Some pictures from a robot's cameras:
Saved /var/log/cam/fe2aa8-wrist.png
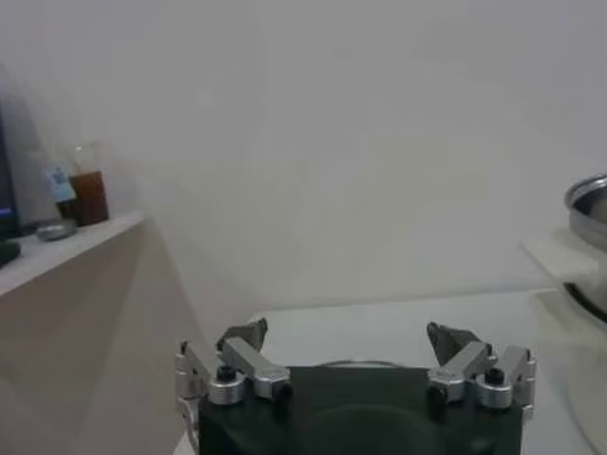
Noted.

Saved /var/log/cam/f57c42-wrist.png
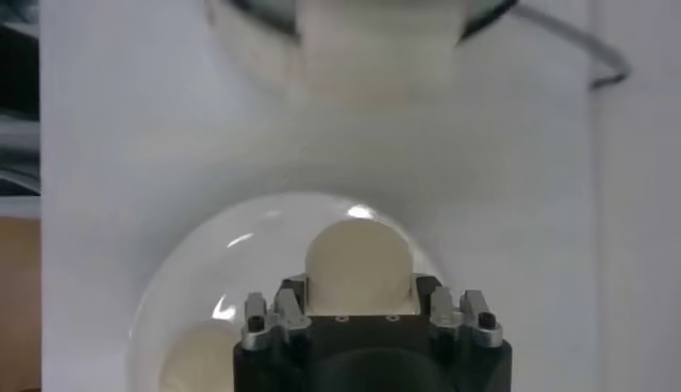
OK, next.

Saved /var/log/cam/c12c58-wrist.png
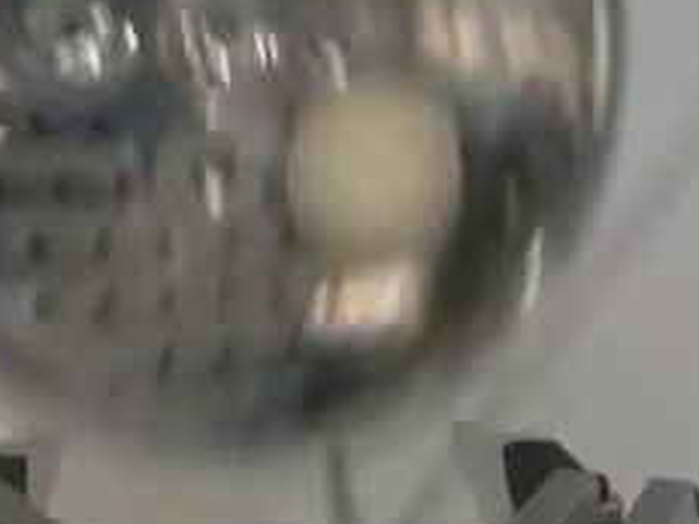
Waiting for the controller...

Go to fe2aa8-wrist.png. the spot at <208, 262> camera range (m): 0.73
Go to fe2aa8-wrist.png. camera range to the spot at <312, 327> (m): 0.64
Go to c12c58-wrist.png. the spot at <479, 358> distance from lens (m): 0.38
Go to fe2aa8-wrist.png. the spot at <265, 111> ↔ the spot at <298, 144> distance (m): 0.07
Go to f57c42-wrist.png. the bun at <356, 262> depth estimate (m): 0.21
